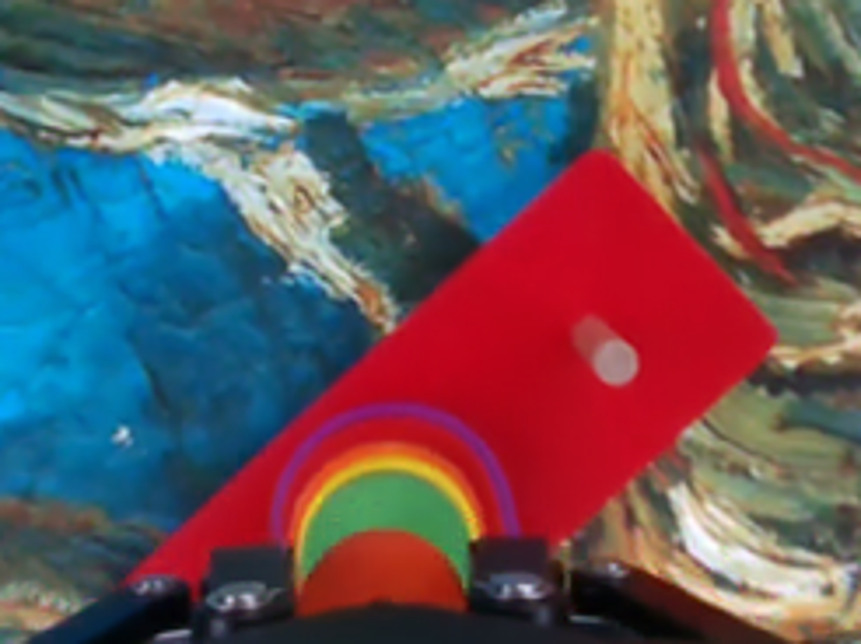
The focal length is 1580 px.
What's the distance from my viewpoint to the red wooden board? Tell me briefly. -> The red wooden board has a depth from the camera of 34 centimetres.
